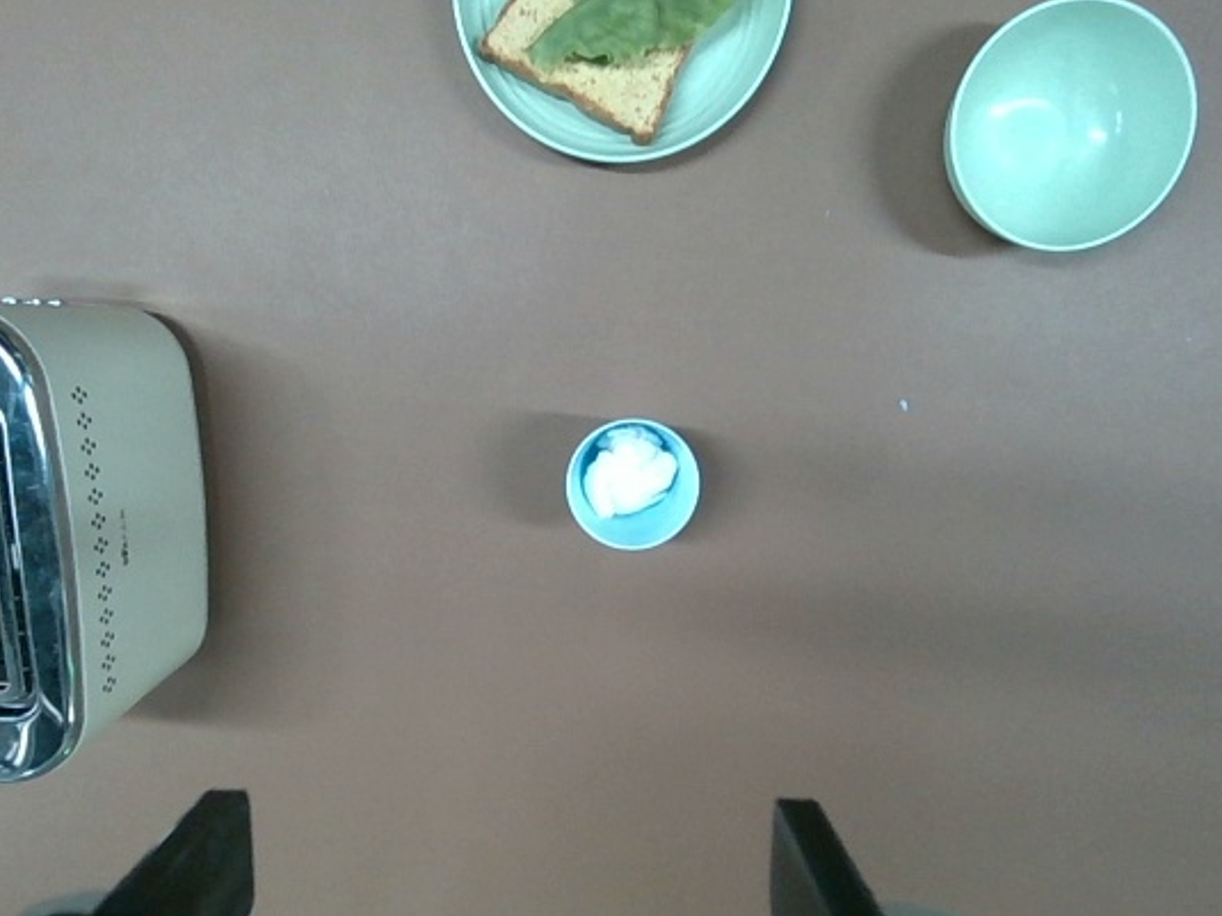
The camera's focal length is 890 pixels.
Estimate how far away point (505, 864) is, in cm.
66.0
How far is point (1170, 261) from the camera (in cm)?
55.2
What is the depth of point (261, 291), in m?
0.577
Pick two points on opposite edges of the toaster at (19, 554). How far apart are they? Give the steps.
True size ~ 25.7 cm
Opposite edges: (19, 298), (19, 780)
Size in the image = 780 - 298 = 482 px
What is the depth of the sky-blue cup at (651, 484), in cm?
54.2
